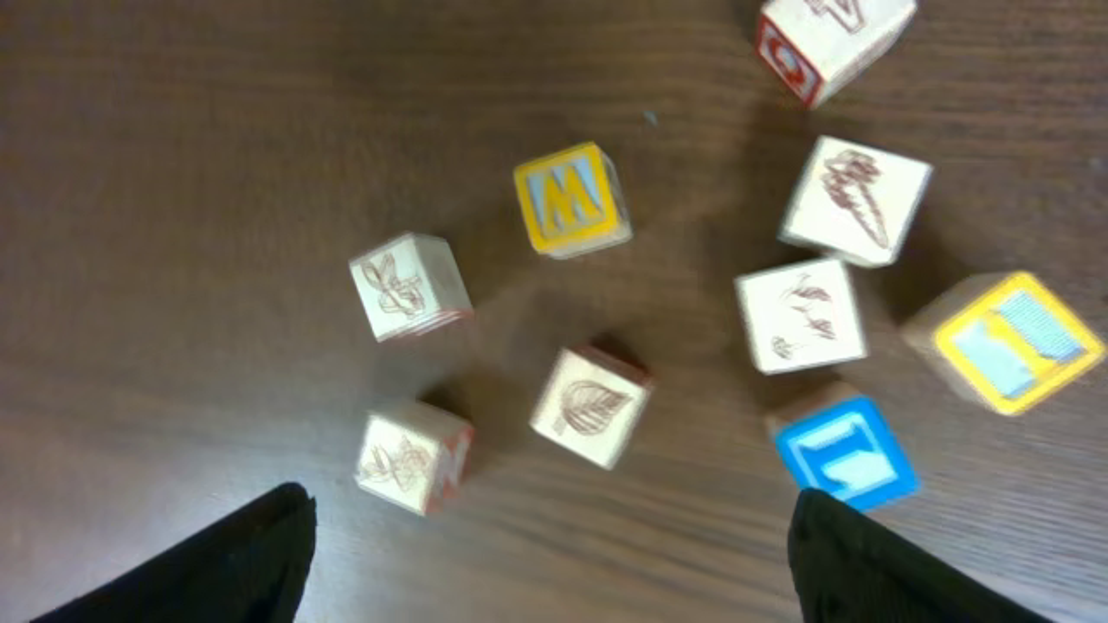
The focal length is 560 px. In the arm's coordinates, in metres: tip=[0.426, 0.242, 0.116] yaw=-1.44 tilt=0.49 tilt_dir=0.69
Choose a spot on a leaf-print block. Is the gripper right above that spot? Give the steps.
Leaf-print block: at (598, 388)
Where the gripper would land: (629, 410)
Error right in the picture ≈ -0.010 m
Error up in the picture ≈ 0.006 m
Picture right, in the arm's axes = (cos(yaw), sin(yaw)) = (cos(-1.44), sin(-1.44)) = (0.130, -0.991)
Picture up, in the arm's axes = (-sin(yaw), cos(yaw)) = (0.991, 0.130)
Move = error right × picture right + error up × picture up = -0.010 × (0.130, -0.991) + 0.006 × (0.991, 0.130) = (0.005, 0.011) m
Goal = tip + move = (0.426, 0.242) + (0.005, 0.011) = (0.431, 0.253) m
Length of the move = √(0.005² + 0.011²) = 0.012 m
Lined up (within 0.02 m)? 0.012 < 0.02, so yes
